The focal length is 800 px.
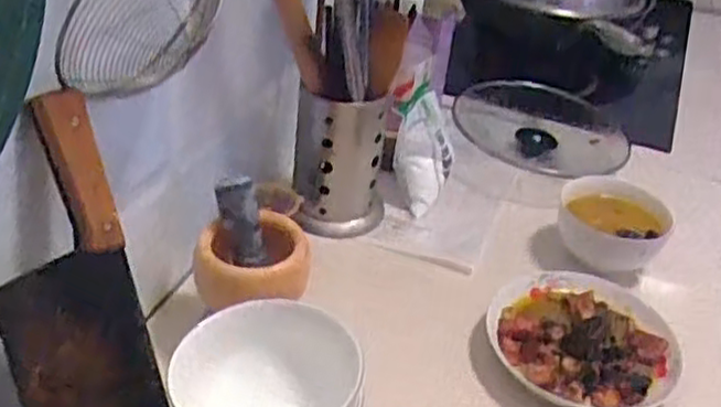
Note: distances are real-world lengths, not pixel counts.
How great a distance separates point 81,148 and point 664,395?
544mm

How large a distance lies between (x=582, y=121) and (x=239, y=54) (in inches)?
25.32

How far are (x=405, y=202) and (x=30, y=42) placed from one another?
2.190 feet

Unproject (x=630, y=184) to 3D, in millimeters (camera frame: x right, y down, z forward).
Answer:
(331, -23, 974)

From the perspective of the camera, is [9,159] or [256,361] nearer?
[9,159]

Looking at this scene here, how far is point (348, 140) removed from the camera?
86.9 cm

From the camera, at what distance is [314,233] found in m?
0.918

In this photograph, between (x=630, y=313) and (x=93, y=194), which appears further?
(x=630, y=313)

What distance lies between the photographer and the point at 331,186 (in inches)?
35.01

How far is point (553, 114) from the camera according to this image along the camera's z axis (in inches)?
48.31

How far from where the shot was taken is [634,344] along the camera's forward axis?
2.540ft

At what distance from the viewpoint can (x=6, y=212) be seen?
1.758ft

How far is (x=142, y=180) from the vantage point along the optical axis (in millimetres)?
761

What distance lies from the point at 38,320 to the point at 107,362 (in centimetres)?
6.3

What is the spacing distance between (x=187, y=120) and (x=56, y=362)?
0.863 ft

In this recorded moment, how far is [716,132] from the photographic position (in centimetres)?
158.0

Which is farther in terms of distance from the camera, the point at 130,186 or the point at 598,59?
the point at 598,59

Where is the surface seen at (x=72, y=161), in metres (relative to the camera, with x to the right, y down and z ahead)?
(-0.194, -0.028, 0.545)

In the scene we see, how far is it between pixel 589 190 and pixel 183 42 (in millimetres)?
571

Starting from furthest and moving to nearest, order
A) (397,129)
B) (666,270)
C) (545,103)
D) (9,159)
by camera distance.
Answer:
(545,103) → (666,270) → (397,129) → (9,159)

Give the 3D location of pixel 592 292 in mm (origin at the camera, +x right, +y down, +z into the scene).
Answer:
(245, 94, 839)

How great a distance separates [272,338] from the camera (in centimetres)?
58.1

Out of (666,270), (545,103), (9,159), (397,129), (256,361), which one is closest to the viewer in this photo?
(9,159)
